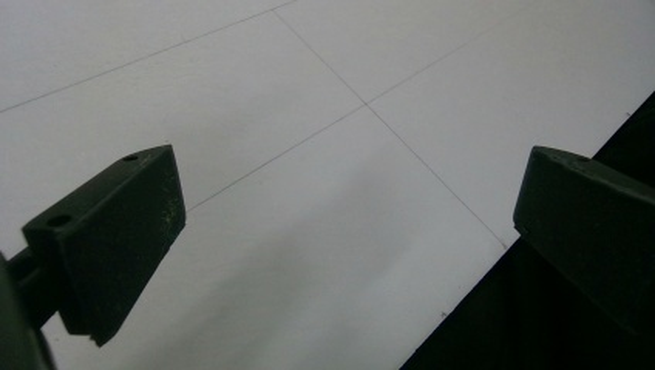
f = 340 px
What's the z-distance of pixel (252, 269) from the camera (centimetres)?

About 14.4 centimetres

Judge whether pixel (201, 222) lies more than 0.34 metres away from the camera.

Nope

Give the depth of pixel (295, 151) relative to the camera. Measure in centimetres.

About 17.4 centimetres

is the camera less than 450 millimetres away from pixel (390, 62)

Yep

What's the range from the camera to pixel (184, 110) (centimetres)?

About 17.4 centimetres

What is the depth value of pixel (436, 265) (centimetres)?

About 15.9 centimetres

